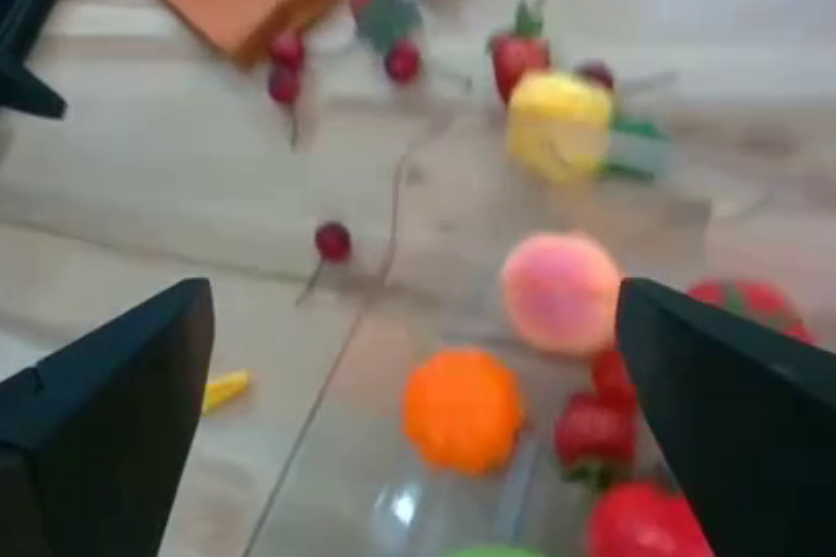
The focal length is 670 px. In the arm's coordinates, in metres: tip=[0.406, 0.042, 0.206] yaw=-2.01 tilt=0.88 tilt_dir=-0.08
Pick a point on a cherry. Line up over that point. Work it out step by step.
Cherry: at (403, 58)
Where the gripper would land: (583, 428)
Offset right in the picture ≈ -0.077 m
Offset up in the picture ≈ 0.211 m
Picture right, in the arm's axes = (cos(yaw), sin(yaw)) = (cos(-2.01), sin(-2.01)) = (-0.425, -0.905)
Picture up, in the arm's axes = (-sin(yaw), cos(yaw)) = (0.905, -0.425)
Move = offset right × picture right + offset up × picture up = -0.077 × (-0.425, -0.905) + 0.211 × (0.905, -0.425) = (0.224, -0.020) m
Target = tip + move = (0.406, 0.042) + (0.224, -0.020) = (0.630, 0.022) m
Distance to move = √(0.224² + (-0.020)²) = 0.225 m
Lined up to begin with (within 0.02 m)? 0.225 ≥ 0.02, so no
